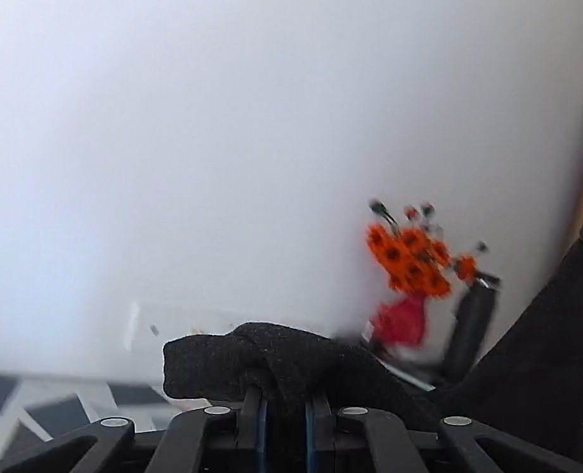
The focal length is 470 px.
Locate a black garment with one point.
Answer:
[563,341]

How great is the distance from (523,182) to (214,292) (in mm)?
1104

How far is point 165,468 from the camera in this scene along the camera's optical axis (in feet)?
0.238

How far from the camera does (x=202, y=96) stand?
0.757 metres

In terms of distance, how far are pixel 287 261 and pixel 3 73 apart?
0.630 metres

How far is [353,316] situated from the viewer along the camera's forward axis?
109.5 centimetres

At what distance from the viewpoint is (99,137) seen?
676mm

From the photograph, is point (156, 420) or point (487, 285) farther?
point (487, 285)

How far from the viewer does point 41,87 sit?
60.3 cm

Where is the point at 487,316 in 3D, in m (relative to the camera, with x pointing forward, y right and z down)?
(0.986, 0.441, 0.172)

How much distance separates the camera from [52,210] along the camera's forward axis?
660 millimetres

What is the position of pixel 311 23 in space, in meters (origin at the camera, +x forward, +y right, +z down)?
(0.837, 0.038, -0.408)

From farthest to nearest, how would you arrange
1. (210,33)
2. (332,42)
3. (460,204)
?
(460,204)
(332,42)
(210,33)

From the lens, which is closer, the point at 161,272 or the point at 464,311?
the point at 161,272

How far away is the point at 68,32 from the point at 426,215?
875mm

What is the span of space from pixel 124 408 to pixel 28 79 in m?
0.542

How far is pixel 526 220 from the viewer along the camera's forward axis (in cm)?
148.8

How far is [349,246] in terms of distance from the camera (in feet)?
3.386
